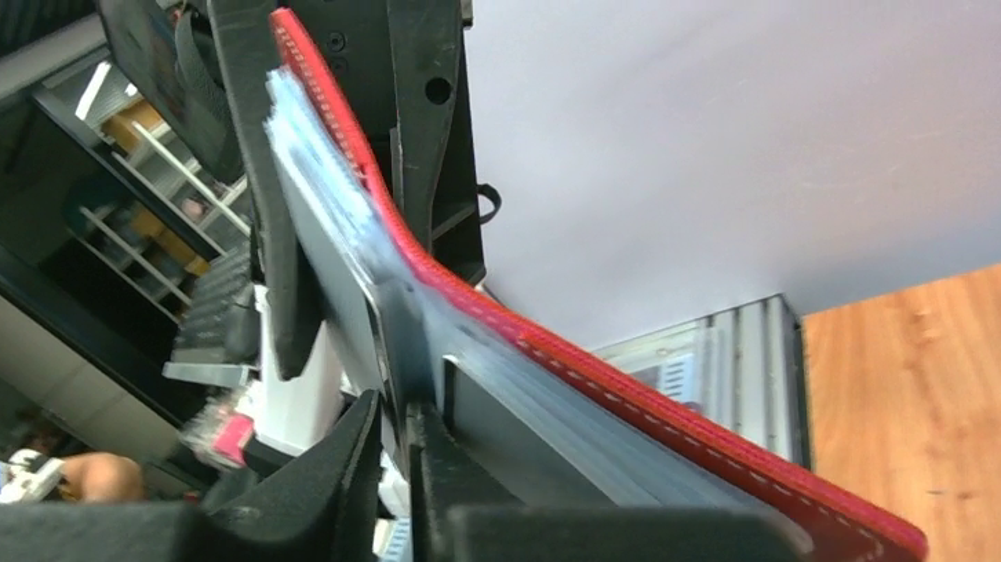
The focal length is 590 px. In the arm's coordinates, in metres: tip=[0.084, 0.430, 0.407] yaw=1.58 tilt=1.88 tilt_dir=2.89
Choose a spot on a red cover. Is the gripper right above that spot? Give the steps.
Red cover: at (870, 544)
Going straight down, the gripper lands: below the image
Error right in the image ≈ 0.067 m
Error up in the image ≈ -0.063 m (as if seen from straight overhead; perspective puts the point's pixel above the landing spot)
Image right, in the arm's axes = (cos(yaw), sin(yaw)) = (cos(1.58), sin(1.58)) = (-0.009, 1.000)
Image up, in the arm's axes = (-sin(yaw), cos(yaw)) = (-1.000, -0.009)
Move = error right × image right + error up × image up = 0.067 × (-0.009, 1.000) + (-0.063) × (-1.000, -0.009) = (0.062, 0.068) m
New position = tip + move = (0.084, 0.430) + (0.062, 0.068) = (0.146, 0.498) m
Distance to move = √(0.062² + 0.068²) = 0.092 m
Lined up (within 0.02 m)? 0.092 ≥ 0.02, so no
